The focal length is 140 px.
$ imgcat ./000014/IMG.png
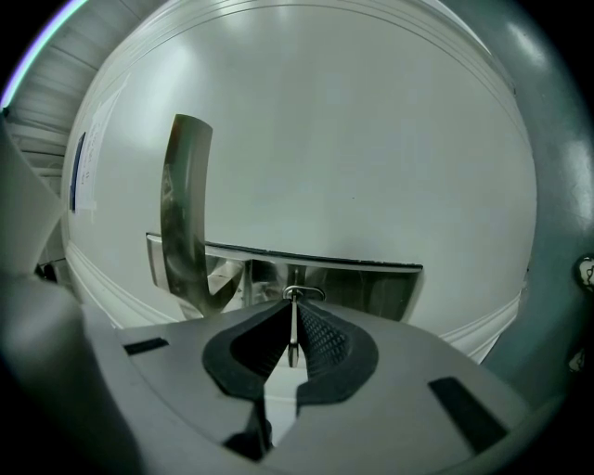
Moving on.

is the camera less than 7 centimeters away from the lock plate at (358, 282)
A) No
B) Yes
A)

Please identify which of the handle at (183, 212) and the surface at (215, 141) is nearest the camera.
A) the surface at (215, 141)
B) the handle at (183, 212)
B)

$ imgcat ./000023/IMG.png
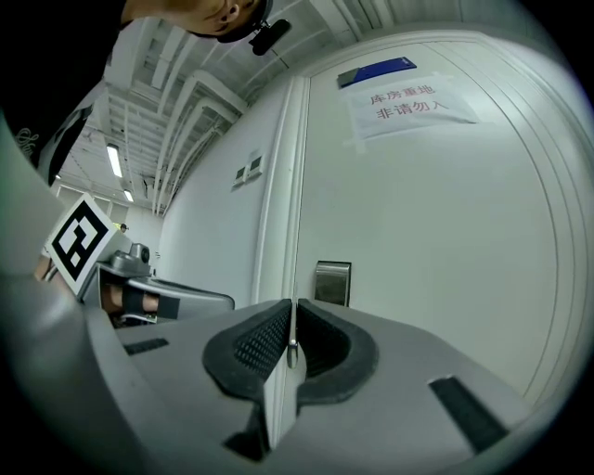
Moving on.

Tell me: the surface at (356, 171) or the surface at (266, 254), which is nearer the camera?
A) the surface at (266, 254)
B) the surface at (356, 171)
B)

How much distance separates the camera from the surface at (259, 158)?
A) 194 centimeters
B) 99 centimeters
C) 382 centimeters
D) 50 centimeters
D)

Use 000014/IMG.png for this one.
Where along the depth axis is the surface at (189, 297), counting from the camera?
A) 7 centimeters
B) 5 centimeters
A)

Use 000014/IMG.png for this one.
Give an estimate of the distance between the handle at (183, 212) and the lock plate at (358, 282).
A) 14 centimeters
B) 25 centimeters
A)

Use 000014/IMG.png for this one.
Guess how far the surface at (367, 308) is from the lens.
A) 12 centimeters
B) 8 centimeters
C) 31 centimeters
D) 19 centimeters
A)

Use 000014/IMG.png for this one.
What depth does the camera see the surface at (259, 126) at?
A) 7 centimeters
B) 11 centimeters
B)

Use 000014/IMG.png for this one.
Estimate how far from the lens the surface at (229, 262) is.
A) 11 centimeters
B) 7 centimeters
A)

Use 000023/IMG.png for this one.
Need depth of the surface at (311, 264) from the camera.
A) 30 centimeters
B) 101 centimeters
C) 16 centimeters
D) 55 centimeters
A)

